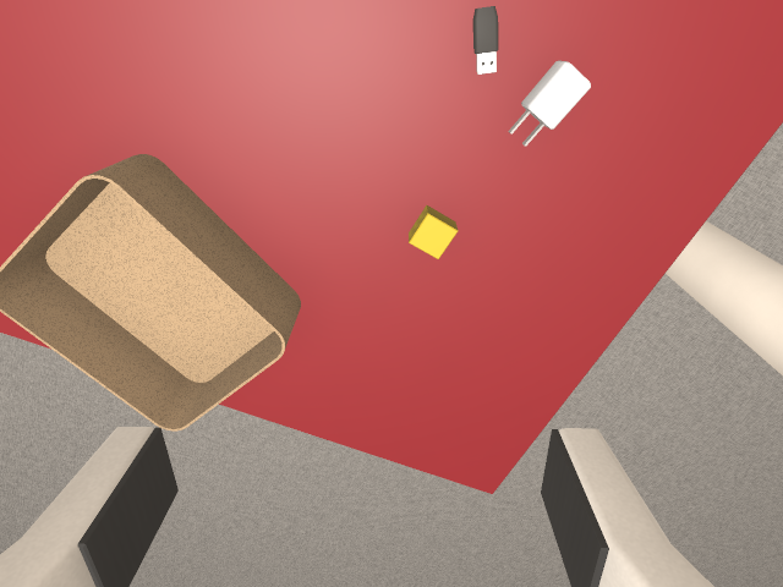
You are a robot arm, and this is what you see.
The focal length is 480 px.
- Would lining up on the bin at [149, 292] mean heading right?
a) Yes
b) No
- b
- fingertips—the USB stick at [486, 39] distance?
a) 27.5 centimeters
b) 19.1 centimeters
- a
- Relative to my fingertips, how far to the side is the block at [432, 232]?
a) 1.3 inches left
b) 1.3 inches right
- b
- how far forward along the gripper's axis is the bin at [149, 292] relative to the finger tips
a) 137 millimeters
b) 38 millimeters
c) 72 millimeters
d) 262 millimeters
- d
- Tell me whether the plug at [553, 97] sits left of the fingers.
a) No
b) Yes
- a
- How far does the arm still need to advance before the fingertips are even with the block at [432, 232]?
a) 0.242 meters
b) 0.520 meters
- a
